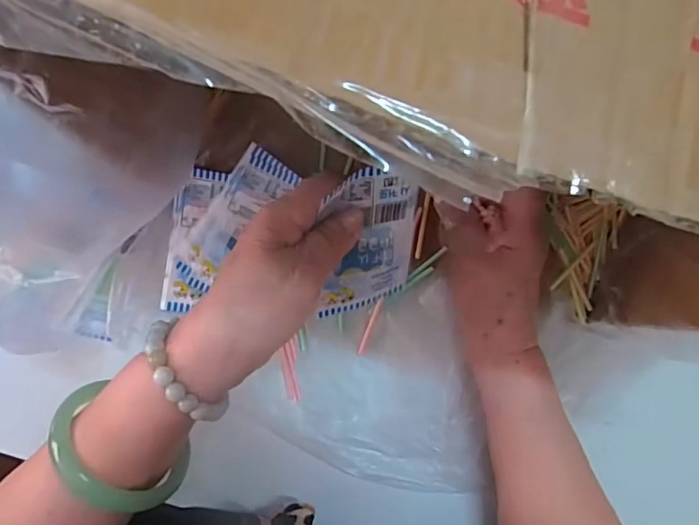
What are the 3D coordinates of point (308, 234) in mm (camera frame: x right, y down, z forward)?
(-22, -15, 269)

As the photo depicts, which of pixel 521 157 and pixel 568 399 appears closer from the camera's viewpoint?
pixel 521 157

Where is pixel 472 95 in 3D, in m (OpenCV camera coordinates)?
(0.031, -0.042, 0.125)

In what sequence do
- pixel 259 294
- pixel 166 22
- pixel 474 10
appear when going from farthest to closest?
1. pixel 259 294
2. pixel 474 10
3. pixel 166 22

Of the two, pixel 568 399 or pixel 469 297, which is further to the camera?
pixel 568 399

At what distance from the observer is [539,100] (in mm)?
128

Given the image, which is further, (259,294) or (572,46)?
(259,294)

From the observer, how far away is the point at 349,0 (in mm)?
123

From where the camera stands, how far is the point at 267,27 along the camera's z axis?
0.116m

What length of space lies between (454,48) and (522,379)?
25.9 centimetres

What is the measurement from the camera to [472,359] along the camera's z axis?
34.1cm

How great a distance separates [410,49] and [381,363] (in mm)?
289

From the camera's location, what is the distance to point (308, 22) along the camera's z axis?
11.9 centimetres

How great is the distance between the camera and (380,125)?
0.381 ft

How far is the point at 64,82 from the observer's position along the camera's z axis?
171 mm

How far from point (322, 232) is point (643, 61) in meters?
0.170

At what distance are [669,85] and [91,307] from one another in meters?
0.349

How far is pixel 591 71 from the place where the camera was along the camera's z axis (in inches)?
5.31

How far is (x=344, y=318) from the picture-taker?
14.93 inches

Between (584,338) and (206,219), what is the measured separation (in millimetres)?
303

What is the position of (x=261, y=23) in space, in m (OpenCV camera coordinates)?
(-0.020, -0.055, 0.116)

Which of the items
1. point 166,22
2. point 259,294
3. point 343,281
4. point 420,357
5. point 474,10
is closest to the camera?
point 166,22

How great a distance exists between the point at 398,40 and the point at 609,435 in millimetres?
1103
